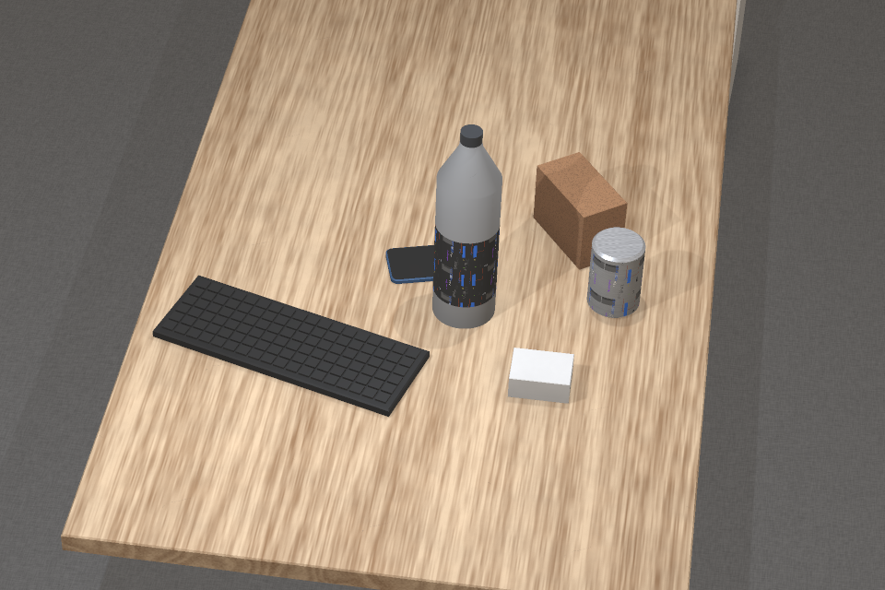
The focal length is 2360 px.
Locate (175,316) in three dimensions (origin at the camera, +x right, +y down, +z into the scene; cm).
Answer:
(-36.7, 3.0, 324.9)

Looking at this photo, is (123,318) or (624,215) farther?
(123,318)

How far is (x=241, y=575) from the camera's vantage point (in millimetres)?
3725

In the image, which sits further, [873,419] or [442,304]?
[873,419]

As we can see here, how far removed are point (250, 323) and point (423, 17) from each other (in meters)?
0.80

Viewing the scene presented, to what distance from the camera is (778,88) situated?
15.527 ft

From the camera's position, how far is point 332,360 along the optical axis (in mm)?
3192

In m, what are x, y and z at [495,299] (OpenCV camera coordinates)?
(0.074, 0.006, 3.288)

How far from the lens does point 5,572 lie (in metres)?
3.72

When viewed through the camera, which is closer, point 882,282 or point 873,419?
point 873,419

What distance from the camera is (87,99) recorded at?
4.64 m

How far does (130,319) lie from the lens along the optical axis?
13.664ft

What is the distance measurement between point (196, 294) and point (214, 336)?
89 mm

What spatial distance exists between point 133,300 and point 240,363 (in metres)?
1.04

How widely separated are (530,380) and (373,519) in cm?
30.5

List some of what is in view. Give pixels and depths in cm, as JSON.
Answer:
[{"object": "keyboard", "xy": [292, 345], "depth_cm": 321.3}, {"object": "bottle", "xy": [466, 234], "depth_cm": 315.9}]

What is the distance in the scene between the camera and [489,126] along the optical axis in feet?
11.87

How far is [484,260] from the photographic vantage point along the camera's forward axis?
319.8 centimetres
